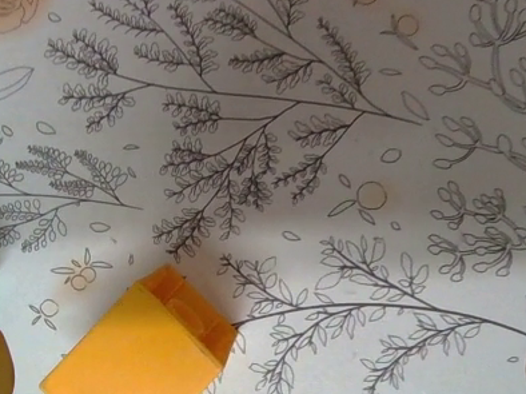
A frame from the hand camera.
If the hand sits mid-frame, which side of it, right or left, has more room to spare because of the small orange plastic block at (136, 379)?
right
Would panning the wrist camera slightly right bring the flowered table cover at (395, 6) nearer the image centre?
yes
After turning this image 90 degrees to the right, is the flowered table cover at (395, 6) in the bottom or top half?
bottom
